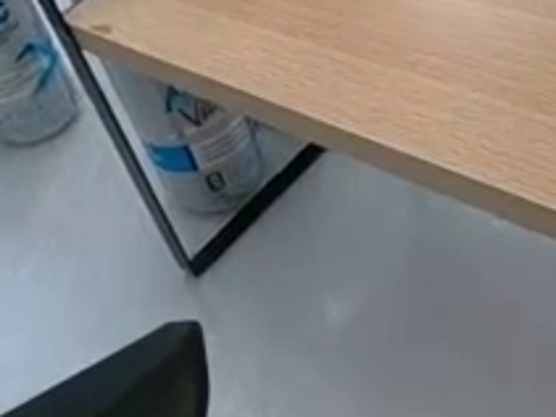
**Looking at this photo, what's the depth of the spot at (88, 88)?
a. 0.161 m
b. 0.350 m
c. 0.074 m**
b

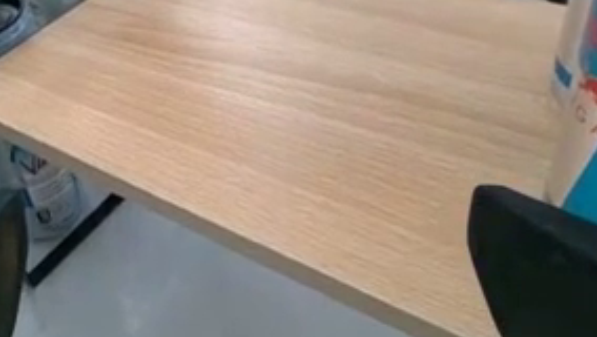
**Looking at this photo, what's the depth of the spot at (587, 236)?
a. 0.093 m
b. 0.050 m**
a

